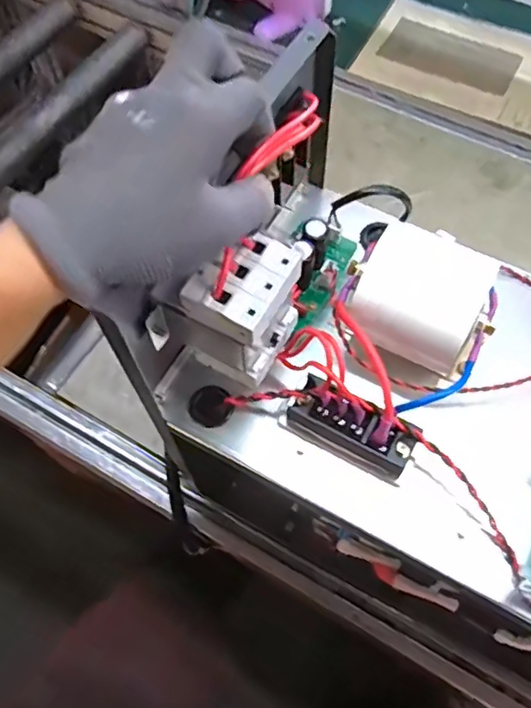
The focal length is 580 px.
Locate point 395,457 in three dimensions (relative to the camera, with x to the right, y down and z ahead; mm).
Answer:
(80, 63, 356)

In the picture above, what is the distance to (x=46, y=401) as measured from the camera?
0.663 m

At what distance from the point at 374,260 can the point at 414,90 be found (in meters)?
0.653

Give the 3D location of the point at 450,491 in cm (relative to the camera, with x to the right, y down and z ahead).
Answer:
(12.1, 9.0, 38.0)

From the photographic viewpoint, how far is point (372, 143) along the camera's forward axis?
84.2 cm

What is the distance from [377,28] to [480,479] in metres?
0.818

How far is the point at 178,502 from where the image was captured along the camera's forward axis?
563 mm

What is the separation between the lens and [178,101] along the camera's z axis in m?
0.244

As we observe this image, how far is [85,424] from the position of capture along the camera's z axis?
0.656 m

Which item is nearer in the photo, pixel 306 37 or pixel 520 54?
pixel 306 37

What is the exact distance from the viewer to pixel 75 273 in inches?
9.48

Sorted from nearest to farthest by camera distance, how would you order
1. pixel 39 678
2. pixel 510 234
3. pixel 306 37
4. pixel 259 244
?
pixel 259 244
pixel 306 37
pixel 39 678
pixel 510 234

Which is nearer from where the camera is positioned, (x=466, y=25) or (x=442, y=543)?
(x=442, y=543)

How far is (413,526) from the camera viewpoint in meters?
0.382

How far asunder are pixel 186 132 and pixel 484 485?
0.971 ft

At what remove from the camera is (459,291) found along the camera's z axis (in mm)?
339

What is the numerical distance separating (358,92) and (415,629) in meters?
0.728

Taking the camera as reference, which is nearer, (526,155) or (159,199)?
(159,199)

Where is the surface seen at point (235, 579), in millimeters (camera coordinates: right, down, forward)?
(-52, 393, 1022)

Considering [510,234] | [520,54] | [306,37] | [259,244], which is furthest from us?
[520,54]

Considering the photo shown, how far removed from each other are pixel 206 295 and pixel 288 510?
302 millimetres

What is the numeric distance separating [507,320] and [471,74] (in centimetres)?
63.3

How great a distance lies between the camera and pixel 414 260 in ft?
1.131
